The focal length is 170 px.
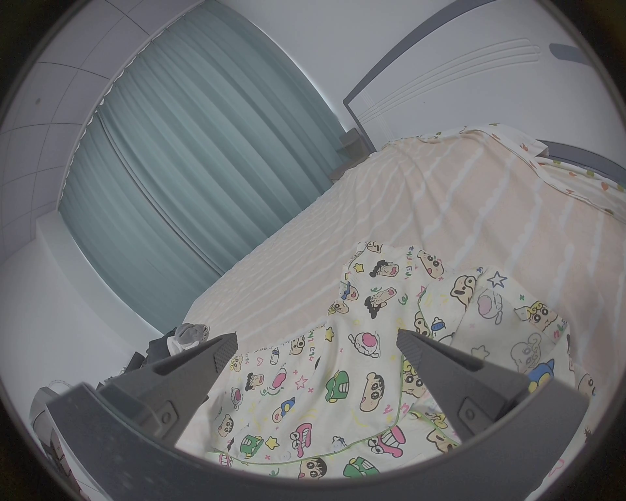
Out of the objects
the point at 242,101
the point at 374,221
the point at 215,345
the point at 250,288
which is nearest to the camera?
the point at 215,345

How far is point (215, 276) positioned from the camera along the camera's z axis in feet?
5.181

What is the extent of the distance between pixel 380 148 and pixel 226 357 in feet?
4.183

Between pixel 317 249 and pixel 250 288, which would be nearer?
pixel 317 249

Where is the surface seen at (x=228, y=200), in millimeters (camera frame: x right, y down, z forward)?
(-720, -435, 1340)

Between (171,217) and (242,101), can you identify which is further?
(171,217)

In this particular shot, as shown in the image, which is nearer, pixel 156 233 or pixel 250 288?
pixel 250 288

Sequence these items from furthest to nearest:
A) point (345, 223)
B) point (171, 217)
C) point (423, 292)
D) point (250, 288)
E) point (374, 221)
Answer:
point (171, 217) > point (250, 288) > point (345, 223) > point (374, 221) > point (423, 292)

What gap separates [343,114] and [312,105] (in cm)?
32.0

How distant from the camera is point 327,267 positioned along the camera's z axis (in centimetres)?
46.1

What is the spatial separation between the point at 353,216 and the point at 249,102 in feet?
4.527

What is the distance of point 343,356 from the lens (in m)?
0.232

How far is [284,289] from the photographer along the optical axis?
1.723 feet

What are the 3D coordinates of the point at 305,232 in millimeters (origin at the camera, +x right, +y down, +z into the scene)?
(-28, -85, 791)

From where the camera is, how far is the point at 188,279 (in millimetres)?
1553

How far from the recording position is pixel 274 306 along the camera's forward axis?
48.4 centimetres

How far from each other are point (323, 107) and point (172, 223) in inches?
68.05

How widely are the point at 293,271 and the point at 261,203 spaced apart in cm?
102.4

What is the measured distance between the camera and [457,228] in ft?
0.776

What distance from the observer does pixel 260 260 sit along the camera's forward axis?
3.030ft

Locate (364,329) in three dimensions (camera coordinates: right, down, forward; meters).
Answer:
(0.083, 0.126, 0.250)

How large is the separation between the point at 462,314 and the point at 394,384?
0.400ft

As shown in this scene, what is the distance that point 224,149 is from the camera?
1.165 meters
